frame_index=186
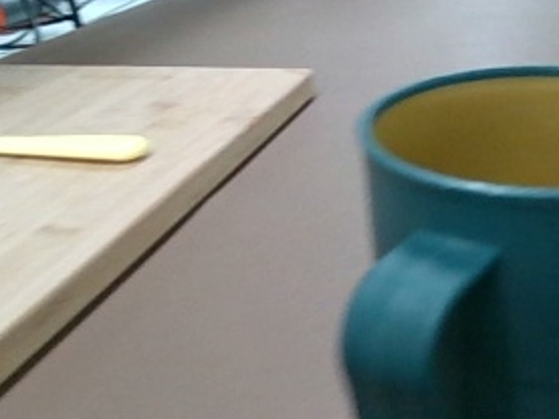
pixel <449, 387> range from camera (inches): 5.4
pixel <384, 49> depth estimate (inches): 24.0
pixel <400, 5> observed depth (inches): 30.4
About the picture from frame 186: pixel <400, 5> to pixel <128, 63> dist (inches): 11.4
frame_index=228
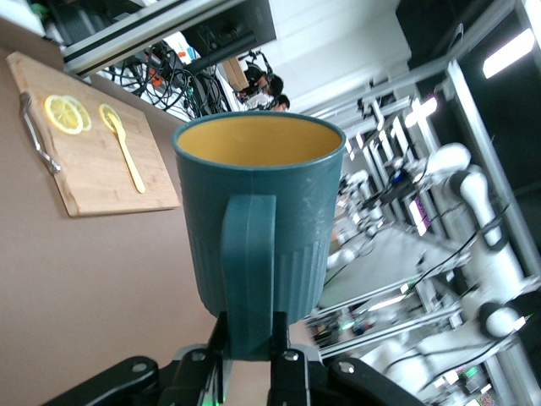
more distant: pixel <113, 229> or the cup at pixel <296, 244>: pixel <113, 229>
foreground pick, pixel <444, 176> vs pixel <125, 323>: pixel <125, 323>
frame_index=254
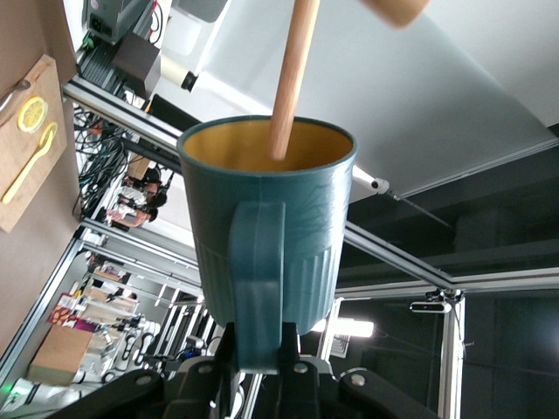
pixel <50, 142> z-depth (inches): 27.3
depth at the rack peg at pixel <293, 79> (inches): 5.5
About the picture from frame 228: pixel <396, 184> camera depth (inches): 38.9
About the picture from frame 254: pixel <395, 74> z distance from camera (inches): 107.9
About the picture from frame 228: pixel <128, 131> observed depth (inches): 25.9
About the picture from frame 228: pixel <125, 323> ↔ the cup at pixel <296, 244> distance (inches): 16.7
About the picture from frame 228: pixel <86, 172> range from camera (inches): 19.0
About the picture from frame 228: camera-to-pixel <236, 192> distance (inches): 4.7
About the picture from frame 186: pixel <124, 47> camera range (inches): 27.0
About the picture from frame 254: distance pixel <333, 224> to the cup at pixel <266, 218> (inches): 1.2
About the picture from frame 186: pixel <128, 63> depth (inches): 24.8
